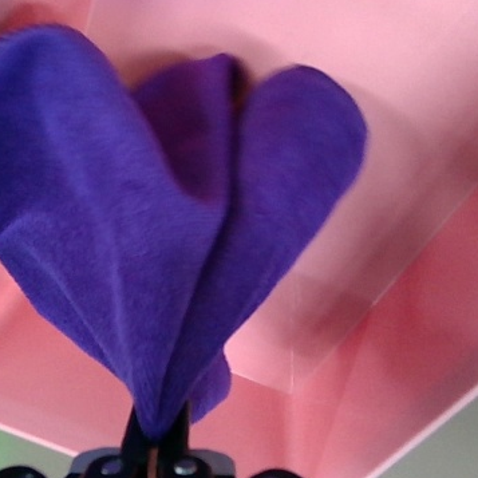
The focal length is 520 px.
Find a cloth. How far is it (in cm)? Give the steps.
Location: (146, 212)
Endpoints: (37, 26), (269, 289)
Size in the image = √((269 - 37)² + (289 - 26)²) = 351 px
Physical size ≈ 11.6 cm
Depth = focal length · physical size / size in the image = 520 · 11.6 / 351 = 17.2 cm
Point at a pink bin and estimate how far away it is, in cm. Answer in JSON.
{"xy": [470, 30], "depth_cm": 23.5}
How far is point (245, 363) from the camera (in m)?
0.38
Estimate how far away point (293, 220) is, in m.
0.19
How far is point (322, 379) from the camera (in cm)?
36.0
